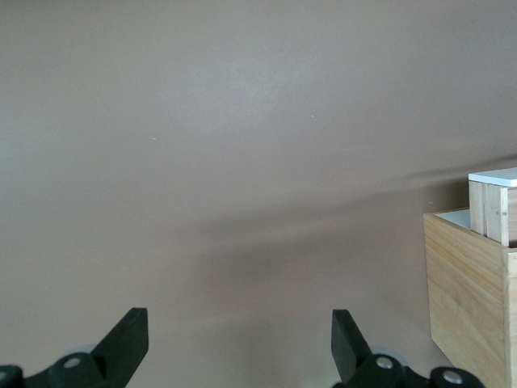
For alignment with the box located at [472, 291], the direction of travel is right.
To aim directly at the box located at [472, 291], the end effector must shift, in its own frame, down.
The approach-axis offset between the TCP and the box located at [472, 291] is 28 centimetres.
